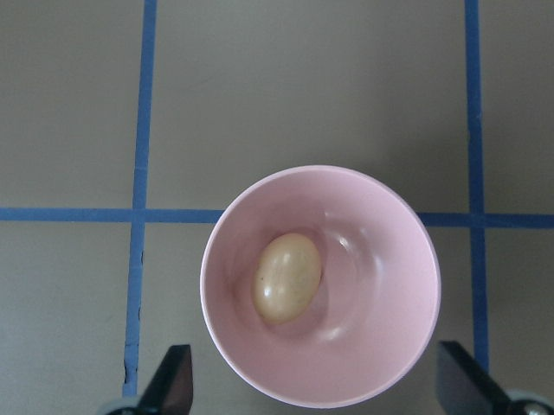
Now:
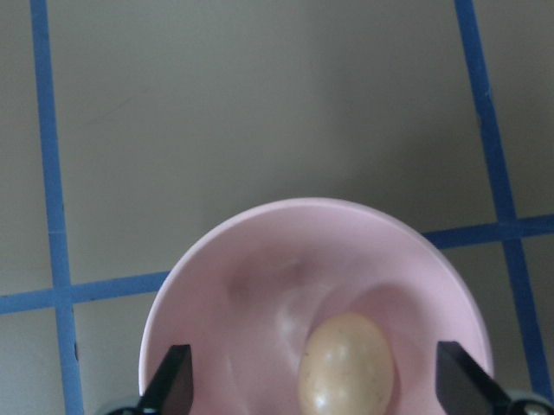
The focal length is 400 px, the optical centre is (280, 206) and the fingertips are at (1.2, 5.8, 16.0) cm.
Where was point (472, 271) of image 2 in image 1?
[444, 246]
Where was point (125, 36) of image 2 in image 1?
[216, 28]
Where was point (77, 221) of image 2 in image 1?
[157, 163]
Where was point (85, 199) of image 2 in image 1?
[165, 147]
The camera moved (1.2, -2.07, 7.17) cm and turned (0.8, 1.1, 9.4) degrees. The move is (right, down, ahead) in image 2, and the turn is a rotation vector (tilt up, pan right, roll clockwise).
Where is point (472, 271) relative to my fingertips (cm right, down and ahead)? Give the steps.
In image 1: (444, 246)
Lens distortion: small
Without the rotation = (444, 246) rotated by (-0.8, -1.1, -9.4) degrees = (440, 225)
Shift in y = 225 - 271 = -46 px
Pixels from centre = 225 - 206 = 19 px
Depth = (focal length * move down - pixels from centre * move ahead) / shift = (400 * (-2.07) - 19 * 7.17) / (-46) = (-828 - 136.23) / (-46) = -964.23 / (-46) = 21.0 cm
Right of the camera = (x - centre x) * depth / focal length = (472 - 280) * 21.0 / 400 = 10.1 cm
Down from the camera = (y - centre y) * depth / focal length = (271 - 206) * 21.0 / 400 = 3.4 cm
From the fingertips = (right, down, depth) - fingertips = (10.1, 3.4, 21.0) - (1.2, 5.8, 16.0) = (8.9, -2.4, 5.0) cm
Between the fingers? no
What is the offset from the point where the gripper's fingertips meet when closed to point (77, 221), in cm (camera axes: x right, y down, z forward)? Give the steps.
In image 1: (157, 163)
Lens distortion: small
Without the rotation = (157, 163) rotated by (-0.8, -1.1, -9.4) degrees = (144, 190)
Shift in x = 144 - 77 = 67 px
Pixels from centre = 144 - 280 = -136 px
Depth = (focal length * move right - pixels from centre * move ahead) / shift = (400 * 1.2 - (-136) * 7.17) / 67 = (480 - (-975.12)) / 67 = 1455.12 / 67 = 21.7 cm
Right of the camera = (x - centre x) * depth / focal length = (77 - 280) * 21.7 / 400 = -11.0 cm
Down from the camera = (y - centre y) * depth / focal length = (221 - 206) * 21.7 / 400 = 0.8 cm
From the fingertips = (right, down, depth) - fingertips = (-11.0, 0.8, 21.7) - (1.2, 5.8, 16.0) = (-12.2, -5.0, 5.7) cm
Between the fingers? no
